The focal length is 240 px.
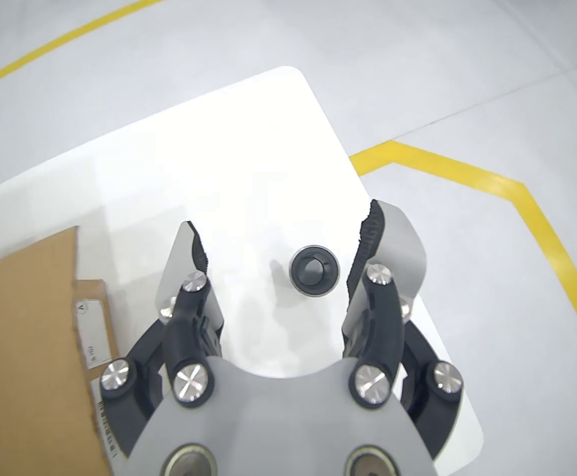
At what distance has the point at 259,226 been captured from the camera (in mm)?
324

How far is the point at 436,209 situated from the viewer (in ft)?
2.92

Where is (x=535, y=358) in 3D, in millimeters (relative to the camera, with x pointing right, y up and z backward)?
(866, -428, -777)

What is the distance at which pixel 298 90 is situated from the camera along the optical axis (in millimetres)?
351

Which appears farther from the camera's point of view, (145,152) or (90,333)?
(145,152)

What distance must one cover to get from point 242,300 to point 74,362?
0.625 ft

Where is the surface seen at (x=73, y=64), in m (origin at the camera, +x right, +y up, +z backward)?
(-1.193, 0.948, -1.155)

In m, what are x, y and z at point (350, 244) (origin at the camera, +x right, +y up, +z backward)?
(0.078, -0.009, -0.313)

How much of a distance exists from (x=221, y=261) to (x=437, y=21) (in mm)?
1650

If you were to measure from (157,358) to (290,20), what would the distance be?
158.3 cm

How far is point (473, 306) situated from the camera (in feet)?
2.70

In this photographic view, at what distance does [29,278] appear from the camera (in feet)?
0.47

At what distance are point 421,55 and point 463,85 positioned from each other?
0.25 m

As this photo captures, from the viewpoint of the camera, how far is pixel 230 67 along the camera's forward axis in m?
1.09

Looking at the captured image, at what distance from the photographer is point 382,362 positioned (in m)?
0.07

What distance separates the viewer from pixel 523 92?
96.8 centimetres

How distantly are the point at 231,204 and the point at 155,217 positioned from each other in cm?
10.8

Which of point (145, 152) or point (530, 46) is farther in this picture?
point (530, 46)

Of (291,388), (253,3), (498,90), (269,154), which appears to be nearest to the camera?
(291,388)

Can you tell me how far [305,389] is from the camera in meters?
0.06

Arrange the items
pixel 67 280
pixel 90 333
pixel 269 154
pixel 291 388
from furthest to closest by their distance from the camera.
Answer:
pixel 269 154, pixel 90 333, pixel 67 280, pixel 291 388

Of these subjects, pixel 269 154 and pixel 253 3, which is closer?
pixel 269 154

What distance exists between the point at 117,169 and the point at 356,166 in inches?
32.48
